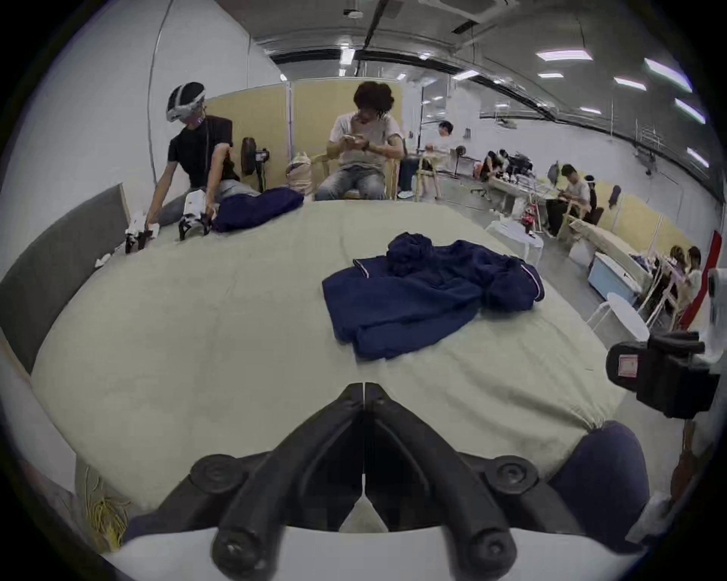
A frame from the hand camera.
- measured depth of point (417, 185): 120.5 in
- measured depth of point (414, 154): 105.3 in
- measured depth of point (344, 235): 25.8 in
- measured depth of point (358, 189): 51.8 in
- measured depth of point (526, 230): 34.5 in
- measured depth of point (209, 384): 9.7 in
